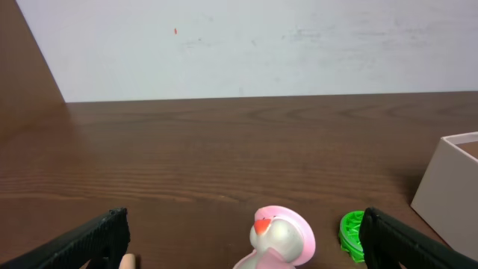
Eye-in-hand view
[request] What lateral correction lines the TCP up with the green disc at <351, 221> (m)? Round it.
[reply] right by 0.12 meters
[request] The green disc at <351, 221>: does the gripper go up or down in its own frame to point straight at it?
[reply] down
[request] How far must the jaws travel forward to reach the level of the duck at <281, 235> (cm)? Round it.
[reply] approx. 9 centimeters
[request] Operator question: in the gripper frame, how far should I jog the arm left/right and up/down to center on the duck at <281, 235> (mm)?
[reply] right by 38 millimeters; down by 112 millimeters
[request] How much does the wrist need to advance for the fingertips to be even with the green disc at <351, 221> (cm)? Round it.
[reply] approx. 12 centimeters
